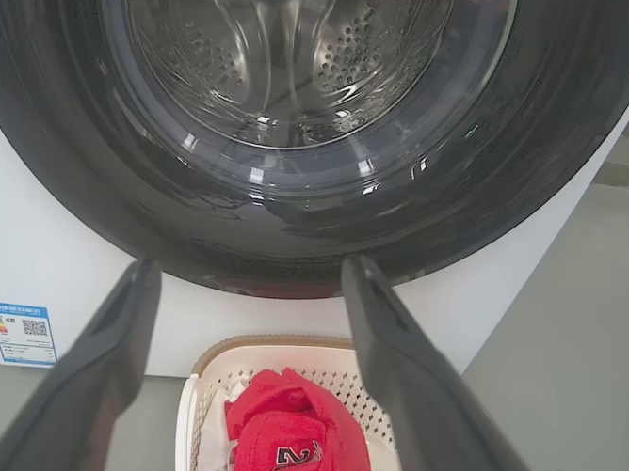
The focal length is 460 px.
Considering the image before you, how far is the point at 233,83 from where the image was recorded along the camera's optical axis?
38.1 centimetres

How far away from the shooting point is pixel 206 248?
1.335 ft

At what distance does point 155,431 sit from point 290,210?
330 mm

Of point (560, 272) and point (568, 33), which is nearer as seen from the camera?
point (568, 33)

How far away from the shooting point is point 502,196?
405 mm

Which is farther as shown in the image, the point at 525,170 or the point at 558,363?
the point at 558,363

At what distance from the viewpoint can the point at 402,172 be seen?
1.337ft

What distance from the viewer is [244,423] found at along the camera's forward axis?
0.452m

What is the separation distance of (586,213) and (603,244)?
0.404 ft

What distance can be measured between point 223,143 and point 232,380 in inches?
10.02

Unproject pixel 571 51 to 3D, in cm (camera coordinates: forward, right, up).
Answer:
(33.8, 18.0, 13.1)

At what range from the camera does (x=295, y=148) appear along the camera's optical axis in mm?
417

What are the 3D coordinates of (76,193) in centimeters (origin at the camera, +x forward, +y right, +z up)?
(35.3, -19.4, 3.4)

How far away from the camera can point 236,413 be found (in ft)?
1.516

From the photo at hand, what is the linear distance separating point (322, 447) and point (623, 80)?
0.366 m

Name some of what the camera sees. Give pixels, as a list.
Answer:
- door glass (307,36)

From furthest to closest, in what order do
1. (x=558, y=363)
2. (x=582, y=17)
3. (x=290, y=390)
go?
(x=558, y=363) > (x=290, y=390) > (x=582, y=17)

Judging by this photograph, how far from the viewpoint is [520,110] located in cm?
36.6
